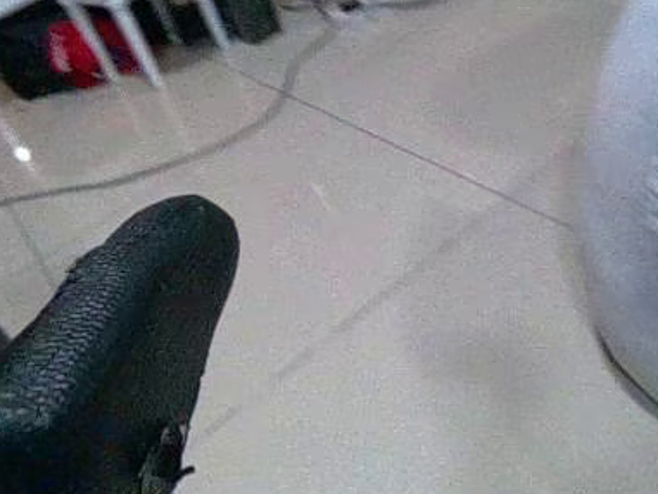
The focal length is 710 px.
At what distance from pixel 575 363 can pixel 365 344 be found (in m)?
0.249

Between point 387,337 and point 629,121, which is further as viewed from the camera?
point 387,337

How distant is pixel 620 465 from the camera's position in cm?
65.5

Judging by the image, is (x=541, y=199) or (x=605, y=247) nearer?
(x=605, y=247)

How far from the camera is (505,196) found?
98.3 centimetres

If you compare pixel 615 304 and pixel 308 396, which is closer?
pixel 615 304

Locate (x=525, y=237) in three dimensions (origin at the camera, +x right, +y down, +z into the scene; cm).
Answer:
(25.9, -1.2, 91.2)

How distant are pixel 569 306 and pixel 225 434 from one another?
0.422m

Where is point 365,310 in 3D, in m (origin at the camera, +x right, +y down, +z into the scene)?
(0.049, 0.079, 0.913)

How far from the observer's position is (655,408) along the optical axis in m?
0.683

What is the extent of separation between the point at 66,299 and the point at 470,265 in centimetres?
86.0

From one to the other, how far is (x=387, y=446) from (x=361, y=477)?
4.1 cm

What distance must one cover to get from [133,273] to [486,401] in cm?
72.5

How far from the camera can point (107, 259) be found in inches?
3.20

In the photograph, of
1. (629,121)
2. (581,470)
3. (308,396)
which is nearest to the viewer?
(629,121)

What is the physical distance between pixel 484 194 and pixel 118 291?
963 mm

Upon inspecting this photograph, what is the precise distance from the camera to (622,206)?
0.567 metres

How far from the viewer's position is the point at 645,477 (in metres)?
0.639

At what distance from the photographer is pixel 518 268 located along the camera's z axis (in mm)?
876

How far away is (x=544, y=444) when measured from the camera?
699 mm

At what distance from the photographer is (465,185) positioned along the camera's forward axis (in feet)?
3.368

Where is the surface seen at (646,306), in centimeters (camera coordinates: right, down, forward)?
(27.2, 5.1, 59.0)

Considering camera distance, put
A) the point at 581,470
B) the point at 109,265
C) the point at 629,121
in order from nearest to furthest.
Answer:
the point at 109,265 → the point at 629,121 → the point at 581,470
